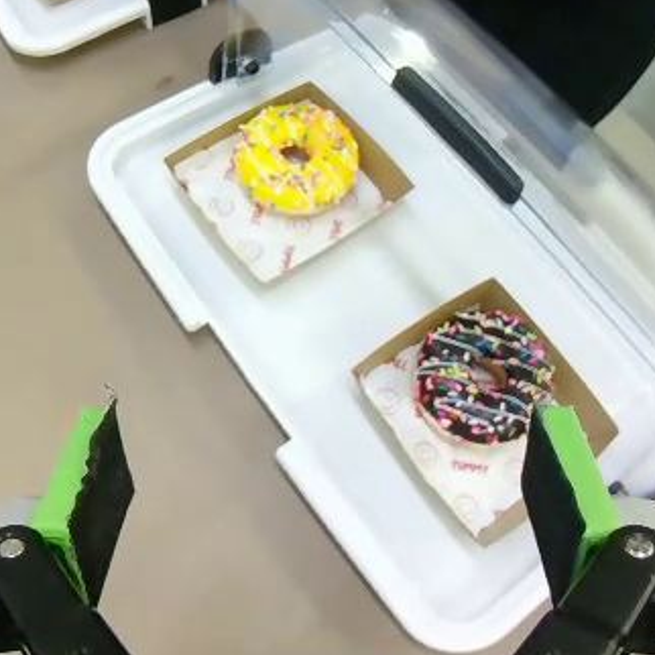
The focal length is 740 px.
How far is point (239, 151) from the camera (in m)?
0.552
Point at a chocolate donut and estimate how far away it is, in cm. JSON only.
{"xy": [483, 367], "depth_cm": 48.5}
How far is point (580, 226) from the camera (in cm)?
36.6
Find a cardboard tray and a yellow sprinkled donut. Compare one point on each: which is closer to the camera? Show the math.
Cardboard tray: pixel (483, 295), depth ≈ 51.6 cm
Yellow sprinkled donut: pixel (298, 153), depth ≈ 56.9 cm
Comparison: 51.6 < 56.9
Closer: cardboard tray
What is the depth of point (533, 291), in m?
0.545
